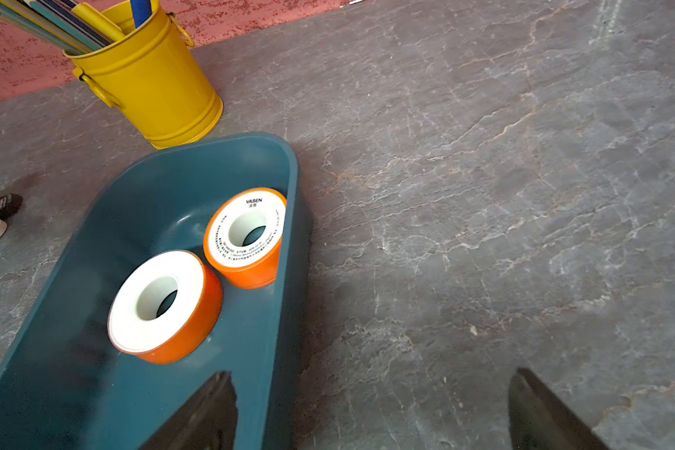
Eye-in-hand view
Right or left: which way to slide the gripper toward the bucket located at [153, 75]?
Left.

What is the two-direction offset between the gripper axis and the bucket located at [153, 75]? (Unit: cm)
20 cm to the left and 4 cm up.

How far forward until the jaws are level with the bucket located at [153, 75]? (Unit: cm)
28 cm.

